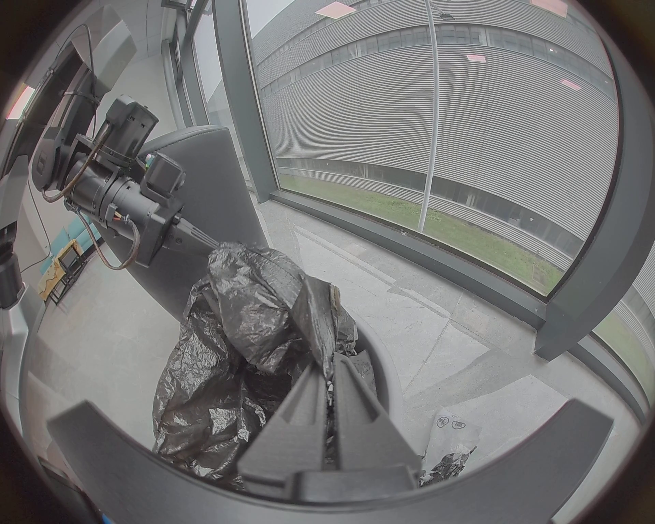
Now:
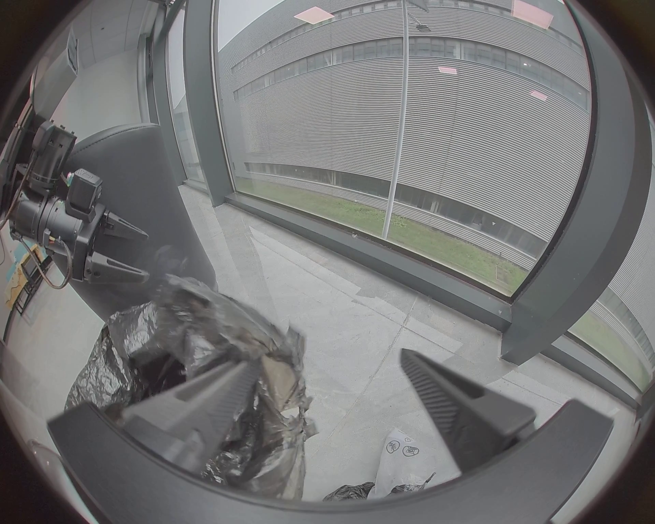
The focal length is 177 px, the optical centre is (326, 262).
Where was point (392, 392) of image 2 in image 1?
[441, 376]
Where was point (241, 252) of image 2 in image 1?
[293, 247]
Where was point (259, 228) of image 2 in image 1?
[308, 224]
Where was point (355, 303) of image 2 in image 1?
[407, 296]
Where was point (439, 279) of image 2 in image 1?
[482, 276]
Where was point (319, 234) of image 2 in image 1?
[369, 231]
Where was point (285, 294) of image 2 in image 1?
[341, 287]
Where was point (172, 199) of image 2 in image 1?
[243, 198]
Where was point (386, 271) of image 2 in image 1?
[434, 267]
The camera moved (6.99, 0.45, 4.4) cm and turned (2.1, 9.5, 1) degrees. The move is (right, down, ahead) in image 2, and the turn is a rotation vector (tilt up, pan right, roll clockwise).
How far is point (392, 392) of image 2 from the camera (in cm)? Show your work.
Same point in image 1: (441, 376)
Lens distortion: too large to triangulate
Depth ≈ 26.8 cm
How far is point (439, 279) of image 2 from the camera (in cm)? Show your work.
Same point in image 1: (482, 276)
Lens distortion: too large to triangulate
Depth ≈ 40.8 cm
